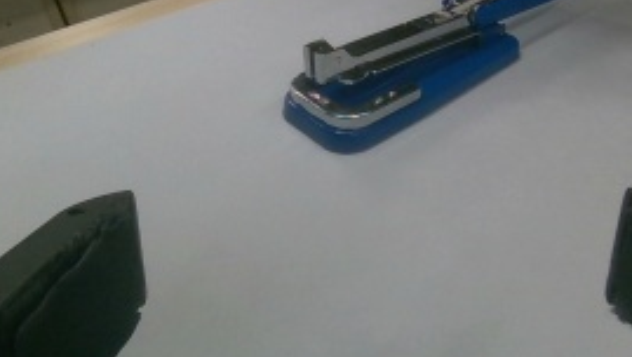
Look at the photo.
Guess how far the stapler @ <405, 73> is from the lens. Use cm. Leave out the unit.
24.7
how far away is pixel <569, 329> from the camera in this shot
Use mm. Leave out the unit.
156
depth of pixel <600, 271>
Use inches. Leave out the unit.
6.7
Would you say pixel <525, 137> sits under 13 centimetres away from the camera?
Nope
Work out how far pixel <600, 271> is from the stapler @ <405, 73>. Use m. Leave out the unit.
0.124
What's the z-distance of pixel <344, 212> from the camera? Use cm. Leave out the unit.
20.3
